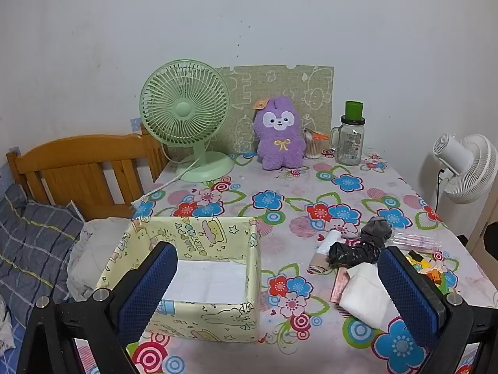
Numbering them 1 and 2 from the left in this photo, which gets number 1, the purple plush or the green desk fan? -> the green desk fan
Which side of the frame, left or right, holds the wooden headboard at (77, 167)? -> left
If every pixel's x is replaced by the image width minus x, which side of the green desk fan does the purple plush land on, right or left? -> left
